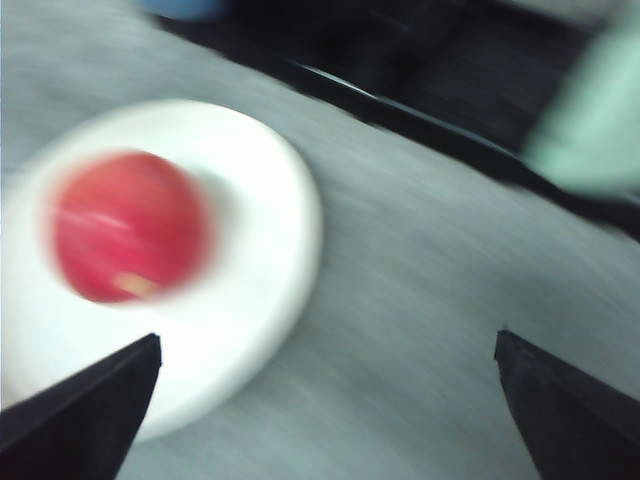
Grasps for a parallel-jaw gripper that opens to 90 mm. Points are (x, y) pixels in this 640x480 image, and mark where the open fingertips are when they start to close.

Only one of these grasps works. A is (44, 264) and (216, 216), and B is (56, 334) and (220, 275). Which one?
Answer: A

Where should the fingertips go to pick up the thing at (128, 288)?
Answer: [[63, 300], [173, 154]]

